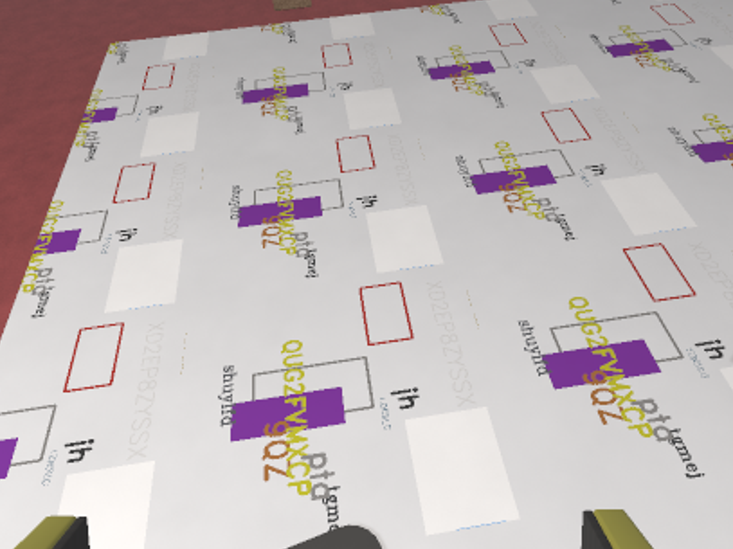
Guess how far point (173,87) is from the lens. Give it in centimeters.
around 64.6 centimeters

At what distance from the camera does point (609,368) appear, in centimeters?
around 37.2 centimeters

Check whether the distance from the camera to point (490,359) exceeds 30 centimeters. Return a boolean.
true

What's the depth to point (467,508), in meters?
around 0.322 meters

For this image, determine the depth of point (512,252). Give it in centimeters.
around 44.4 centimeters

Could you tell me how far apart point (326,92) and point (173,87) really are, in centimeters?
around 15.3 centimeters

